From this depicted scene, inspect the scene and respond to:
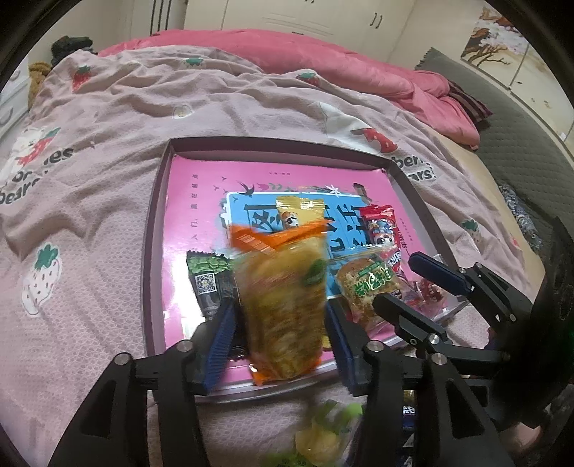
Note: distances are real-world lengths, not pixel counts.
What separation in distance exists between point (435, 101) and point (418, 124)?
0.79m

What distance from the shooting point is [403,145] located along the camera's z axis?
1.222ft

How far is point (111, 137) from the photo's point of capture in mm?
191

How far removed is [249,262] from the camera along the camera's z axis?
101 mm

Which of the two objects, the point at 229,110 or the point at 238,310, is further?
the point at 229,110

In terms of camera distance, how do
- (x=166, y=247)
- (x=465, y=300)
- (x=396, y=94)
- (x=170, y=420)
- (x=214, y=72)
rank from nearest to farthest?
(x=170, y=420)
(x=166, y=247)
(x=465, y=300)
(x=214, y=72)
(x=396, y=94)

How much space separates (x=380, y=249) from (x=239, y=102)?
29.0 centimetres

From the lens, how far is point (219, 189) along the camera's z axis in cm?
20.2

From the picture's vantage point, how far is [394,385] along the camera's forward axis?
5.4cm

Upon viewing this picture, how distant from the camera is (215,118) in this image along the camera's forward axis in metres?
0.26

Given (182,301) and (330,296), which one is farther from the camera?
(330,296)

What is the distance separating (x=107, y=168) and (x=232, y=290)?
19.1 centimetres

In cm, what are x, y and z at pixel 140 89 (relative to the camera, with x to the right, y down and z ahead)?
(-21.5, -23.6, 22.1)

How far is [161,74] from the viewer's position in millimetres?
279

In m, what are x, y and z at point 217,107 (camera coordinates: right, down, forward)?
(-0.097, -0.207, 0.274)

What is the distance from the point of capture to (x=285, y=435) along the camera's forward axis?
109 millimetres

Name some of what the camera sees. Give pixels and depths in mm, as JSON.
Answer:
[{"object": "pink strawberry-print blanket", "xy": [179, 119], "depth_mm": 249}, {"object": "rice-cracker packet", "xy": [370, 287], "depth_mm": 153}, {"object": "yellow packet", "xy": [300, 212], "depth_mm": 170}, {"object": "red candy packet", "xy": [380, 226], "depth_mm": 204}, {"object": "orange-ended snack packet", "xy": [283, 302], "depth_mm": 102}, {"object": "shallow tray", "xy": [158, 216], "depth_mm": 156}]

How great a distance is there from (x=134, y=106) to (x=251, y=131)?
188mm
